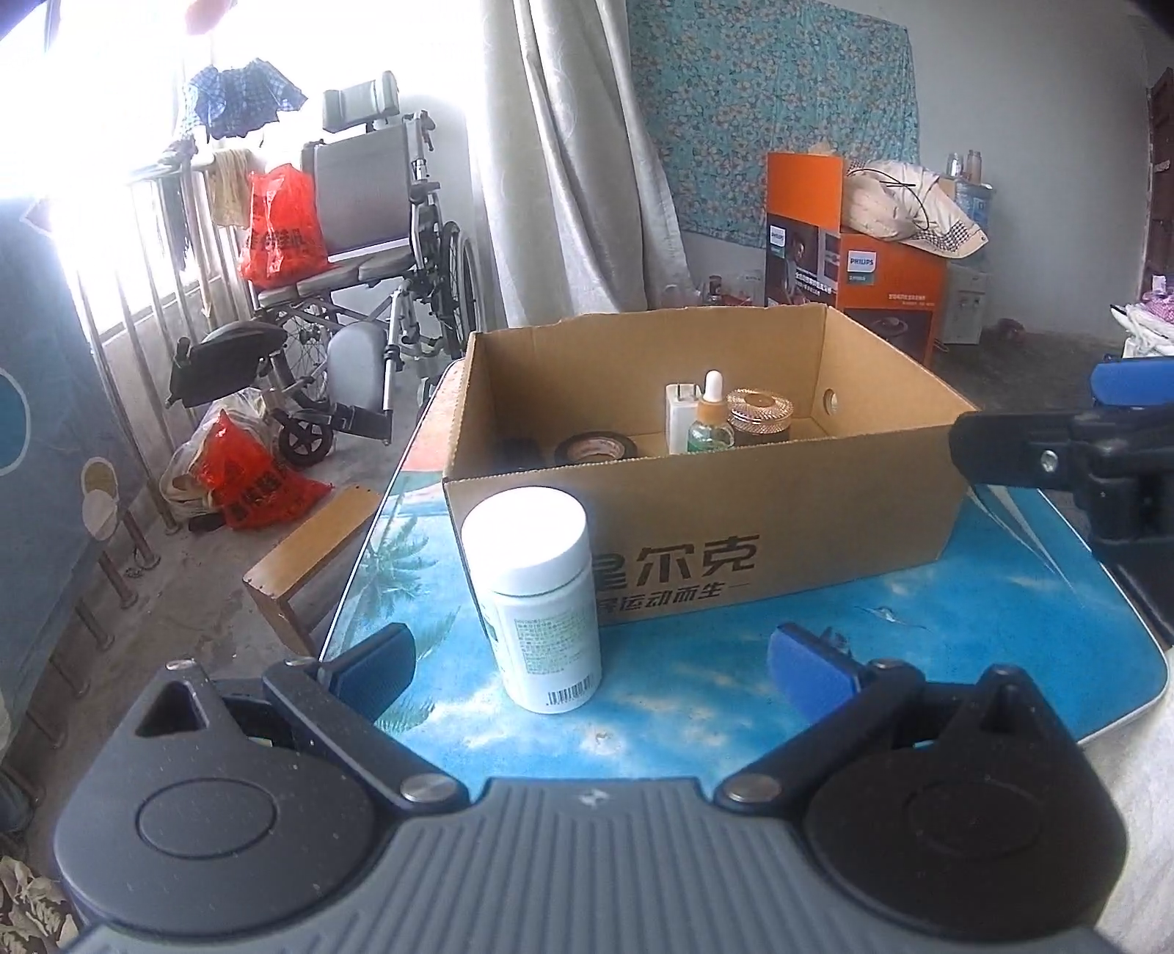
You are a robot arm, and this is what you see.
After exchanging the two side halves of this picture, would the left half contain the wheelchair?
Answer:
No.
If the photo were read like a map with north at the top, which of the white pill bottle seen at (527, 548) or the wheelchair would be further north?
Answer:
The wheelchair.
To get the wheelchair centred in the shot as soon as possible, should the camera turn left or right?
Answer:
Left.
Would `dist(the wheelchair) > dist(the white pill bottle seen at (527, 548))` evaluate to true, with dist measured from the camera?
Answer:
Yes.
Suppose a leash fixed at the camera lets a toy go as far as the wheelchair at most. Could the toy get to the white pill bottle seen at (527, 548)?
Answer:
Yes.
Could the gripper sweep through the whole right half of the photo and hit the part of the cardboard box seen at (862, 494)?
Answer:
Yes.
